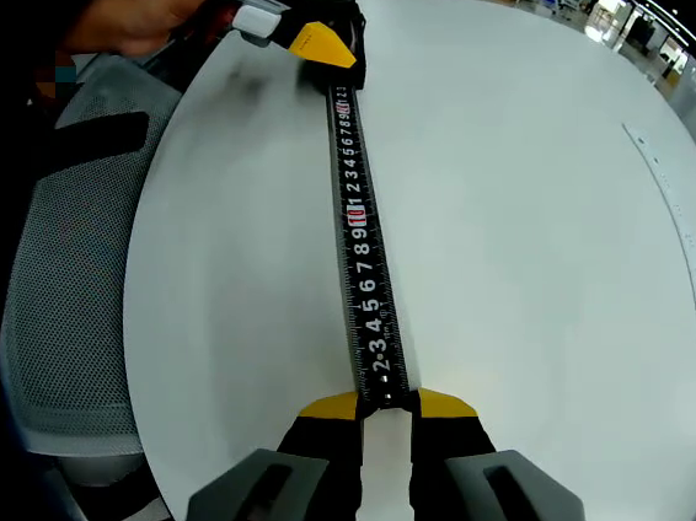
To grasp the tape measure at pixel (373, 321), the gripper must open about 0.9 in.
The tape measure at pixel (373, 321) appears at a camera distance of 4.5 in.
